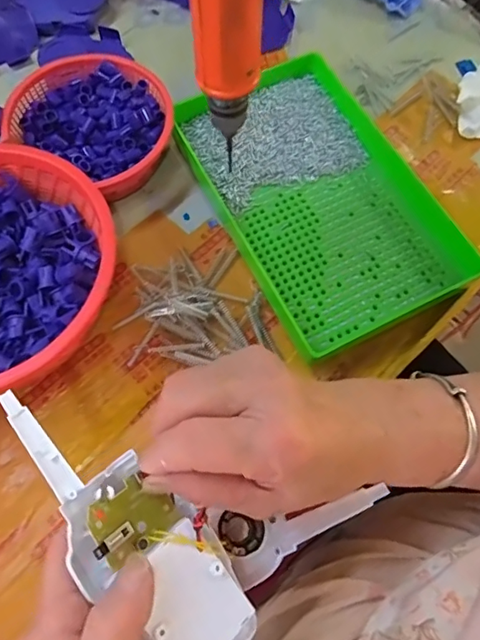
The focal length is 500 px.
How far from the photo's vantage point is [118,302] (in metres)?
0.38

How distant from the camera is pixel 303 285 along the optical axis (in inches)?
15.09

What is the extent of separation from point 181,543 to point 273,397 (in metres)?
0.09

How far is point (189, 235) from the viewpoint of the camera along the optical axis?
40.8cm

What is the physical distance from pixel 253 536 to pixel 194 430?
115 millimetres

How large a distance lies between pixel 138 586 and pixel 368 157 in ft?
1.17

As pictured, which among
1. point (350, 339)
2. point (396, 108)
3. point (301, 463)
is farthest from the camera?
point (396, 108)

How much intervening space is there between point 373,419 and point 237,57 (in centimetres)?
19.6

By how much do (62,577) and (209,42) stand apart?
0.26 meters

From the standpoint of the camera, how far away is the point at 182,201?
0.42 metres

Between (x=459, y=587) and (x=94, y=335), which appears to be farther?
(x=94, y=335)

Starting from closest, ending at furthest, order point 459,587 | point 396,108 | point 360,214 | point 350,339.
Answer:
point 459,587
point 350,339
point 360,214
point 396,108

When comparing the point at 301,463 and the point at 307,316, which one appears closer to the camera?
the point at 301,463

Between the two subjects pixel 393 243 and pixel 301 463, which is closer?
pixel 301 463

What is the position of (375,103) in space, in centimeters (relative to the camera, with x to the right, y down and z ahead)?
(12.6, -20.1, 46.0)

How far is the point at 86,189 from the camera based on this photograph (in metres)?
0.33

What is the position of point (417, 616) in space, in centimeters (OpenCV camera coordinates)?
(9.1, 15.2, 26.7)

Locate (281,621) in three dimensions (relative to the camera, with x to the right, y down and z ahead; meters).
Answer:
(0.025, 0.186, 0.317)

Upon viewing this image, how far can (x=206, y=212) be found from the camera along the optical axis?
0.42 metres

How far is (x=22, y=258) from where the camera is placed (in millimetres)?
355

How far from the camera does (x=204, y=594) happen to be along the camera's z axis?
0.24 metres

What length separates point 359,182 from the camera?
41.5cm

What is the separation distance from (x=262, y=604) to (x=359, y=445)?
0.516ft
